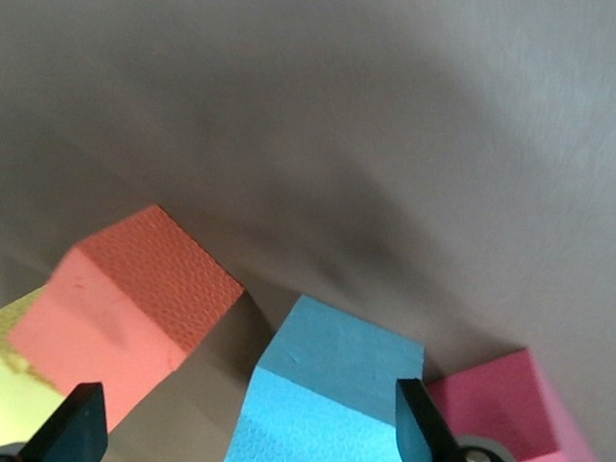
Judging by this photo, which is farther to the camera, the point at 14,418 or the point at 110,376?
the point at 14,418

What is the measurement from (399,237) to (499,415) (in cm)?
7.5

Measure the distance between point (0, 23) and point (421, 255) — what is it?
0.728 feet

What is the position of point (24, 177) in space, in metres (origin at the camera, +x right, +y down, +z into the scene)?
(-0.146, -0.027, 0.244)

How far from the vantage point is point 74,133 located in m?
0.229

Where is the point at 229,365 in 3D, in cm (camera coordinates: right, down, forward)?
(-3.9, 6.7, 24.7)

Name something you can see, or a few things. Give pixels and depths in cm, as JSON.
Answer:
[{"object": "light blue block", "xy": [320, 420], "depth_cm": 16.7}]

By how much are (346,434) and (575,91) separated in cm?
14.2

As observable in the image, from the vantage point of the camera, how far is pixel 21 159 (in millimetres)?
242

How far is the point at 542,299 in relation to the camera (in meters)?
0.199

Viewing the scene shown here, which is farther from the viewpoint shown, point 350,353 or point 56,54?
point 56,54

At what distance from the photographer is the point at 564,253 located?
7.56 inches

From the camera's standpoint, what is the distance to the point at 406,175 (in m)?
0.198

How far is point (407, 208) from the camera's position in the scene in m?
0.201

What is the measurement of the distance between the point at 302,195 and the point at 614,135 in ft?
0.384

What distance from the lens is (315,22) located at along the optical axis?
0.188m

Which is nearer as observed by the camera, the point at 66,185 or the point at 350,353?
the point at 350,353

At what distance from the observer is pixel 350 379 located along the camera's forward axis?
0.179 m
